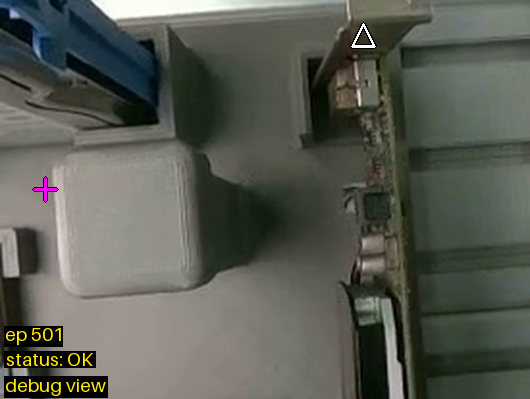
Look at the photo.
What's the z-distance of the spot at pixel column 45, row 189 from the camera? roughly 29.5 cm
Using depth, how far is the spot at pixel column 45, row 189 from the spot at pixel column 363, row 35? roughly 15.8 cm
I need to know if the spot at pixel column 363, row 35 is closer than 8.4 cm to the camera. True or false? false
